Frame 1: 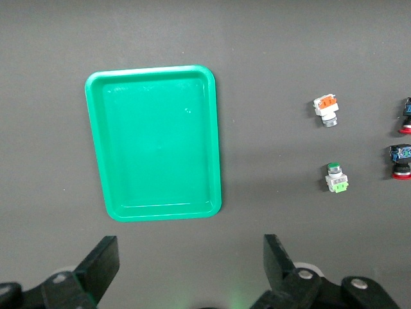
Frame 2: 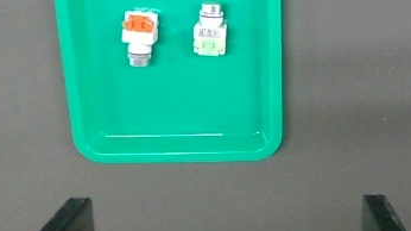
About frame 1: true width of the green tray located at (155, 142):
10.4 in
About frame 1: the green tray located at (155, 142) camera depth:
21.8 in
